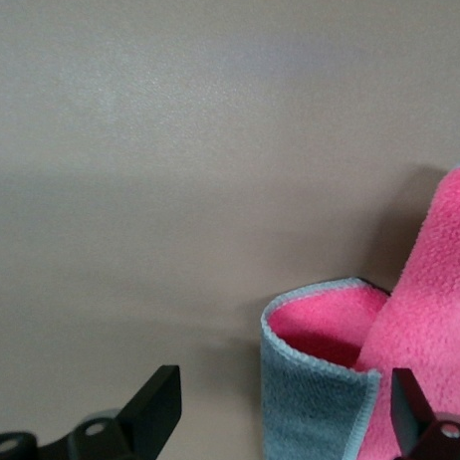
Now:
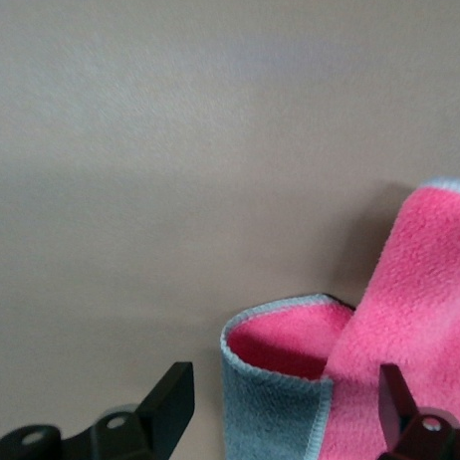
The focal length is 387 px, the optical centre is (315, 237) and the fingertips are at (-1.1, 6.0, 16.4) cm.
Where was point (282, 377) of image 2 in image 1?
[328, 365]
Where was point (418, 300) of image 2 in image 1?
[459, 278]
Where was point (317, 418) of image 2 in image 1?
[362, 409]
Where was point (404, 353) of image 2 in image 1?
[444, 333]
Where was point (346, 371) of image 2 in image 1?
[385, 353]
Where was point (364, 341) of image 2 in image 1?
[404, 321]
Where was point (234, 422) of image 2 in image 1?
[277, 408]
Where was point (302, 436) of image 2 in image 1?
[346, 424]
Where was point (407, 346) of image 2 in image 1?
[447, 326]
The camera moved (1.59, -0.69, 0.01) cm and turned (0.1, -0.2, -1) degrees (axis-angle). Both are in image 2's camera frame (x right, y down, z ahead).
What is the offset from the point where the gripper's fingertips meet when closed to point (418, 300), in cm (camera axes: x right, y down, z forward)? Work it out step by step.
Match in image 1: (459, 278)
Lens distortion: small
Without the rotation = (459, 278) rotated by (-0.1, 0.2, 1) degrees = (460, 281)
Shift in x = 460 - 418 = 42 px
Pixels from centre = 460 - 315 = 145 px
Depth = (focal length · move right - pixels from centre · move ahead) / shift = (387 · 1.59 - 145 · 0.01) / 42 = (615.33 - 1.45) / 42 = 613.88 / 42 = 14.6 cm
Right of the camera = (x - centre x) · depth / focal length = (418 - 315) · 14.6 / 387 = 3.9 cm
Down from the camera = (y - centre y) · depth / focal length = (300 - 237) · 14.6 / 387 = 2.4 cm
From the fingertips = (right, down, depth) - fingertips = (3.9, 2.4, 14.6) - (-1.1, 6.0, 16.4) = (5.0, -3.6, -1.8) cm
Between the fingers? no
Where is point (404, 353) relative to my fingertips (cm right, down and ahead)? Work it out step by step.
Match in image 1: (444, 333)
Lens distortion: small
Without the rotation = (444, 333) rotated by (-0.1, 0.2, 1) degrees = (444, 336)
Shift in x = 444 - 404 = 40 px
Pixels from centre = 444 - 315 = 129 px
Depth = (focal length · move right - pixels from centre · move ahead) / shift = (387 · 1.59 - 129 · 0.01) / 40 = (615.33 - 1.29) / 40 = 614.04 / 40 = 15.4 cm
Right of the camera = (x - centre x) · depth / focal length = (404 - 315) · 15.4 / 387 = 3.5 cm
Down from the camera = (y - centre y) · depth / focal length = (353 - 237) · 15.4 / 387 = 4.6 cm
From the fingertips = (right, down, depth) - fingertips = (3.5, 4.6, 15.4) - (-1.1, 6.0, 16.4) = (4.6, -1.4, -1.0) cm
Between the fingers? maybe
